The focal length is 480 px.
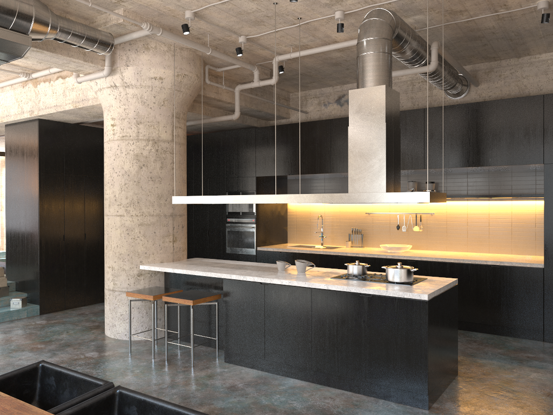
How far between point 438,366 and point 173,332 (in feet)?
10.8

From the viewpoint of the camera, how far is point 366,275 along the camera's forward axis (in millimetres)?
4962

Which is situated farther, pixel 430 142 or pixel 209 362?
pixel 430 142

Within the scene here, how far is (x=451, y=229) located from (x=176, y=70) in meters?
4.69

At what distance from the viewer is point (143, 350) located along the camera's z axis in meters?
5.54

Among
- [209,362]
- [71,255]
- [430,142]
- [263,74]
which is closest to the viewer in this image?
[209,362]

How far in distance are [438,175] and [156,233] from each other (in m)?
4.41

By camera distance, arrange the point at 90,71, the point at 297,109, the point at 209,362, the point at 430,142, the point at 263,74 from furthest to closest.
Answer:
the point at 297,109 → the point at 263,74 → the point at 430,142 → the point at 90,71 → the point at 209,362

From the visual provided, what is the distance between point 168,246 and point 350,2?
3584mm

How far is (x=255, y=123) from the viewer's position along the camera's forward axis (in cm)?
902

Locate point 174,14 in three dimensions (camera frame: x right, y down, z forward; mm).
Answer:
(-1126, -2136, 5300)

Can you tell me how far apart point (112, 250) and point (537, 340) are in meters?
5.41

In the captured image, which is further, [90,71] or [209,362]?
[90,71]

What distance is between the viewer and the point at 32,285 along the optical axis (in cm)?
745

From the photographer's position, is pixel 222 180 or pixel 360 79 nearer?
pixel 360 79

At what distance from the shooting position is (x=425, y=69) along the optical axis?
5395 mm

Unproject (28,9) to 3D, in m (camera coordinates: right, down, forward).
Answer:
(-2.18, -1.74, 4.22)

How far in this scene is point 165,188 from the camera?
20.0 ft

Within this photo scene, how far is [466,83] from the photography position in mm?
7213

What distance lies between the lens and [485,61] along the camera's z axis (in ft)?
23.3

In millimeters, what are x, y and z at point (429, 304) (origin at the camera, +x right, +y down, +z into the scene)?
(1250, 794, 3925)

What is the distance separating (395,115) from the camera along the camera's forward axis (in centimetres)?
460

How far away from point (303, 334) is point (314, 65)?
432 cm
